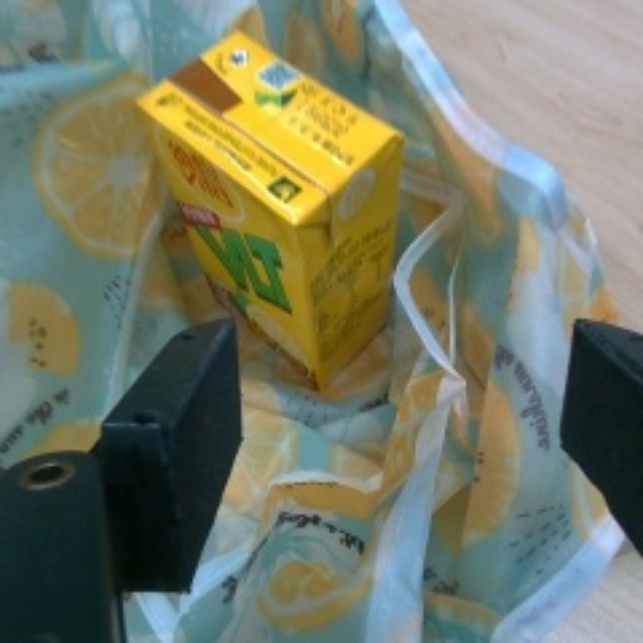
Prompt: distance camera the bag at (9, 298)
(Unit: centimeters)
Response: Maybe 15.0 cm.

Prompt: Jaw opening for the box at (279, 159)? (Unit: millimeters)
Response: Approximately 99 mm.

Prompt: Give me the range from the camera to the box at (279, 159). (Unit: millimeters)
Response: Around 145 mm.

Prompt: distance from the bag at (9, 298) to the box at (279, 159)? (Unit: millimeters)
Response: Best guess: 79 mm.

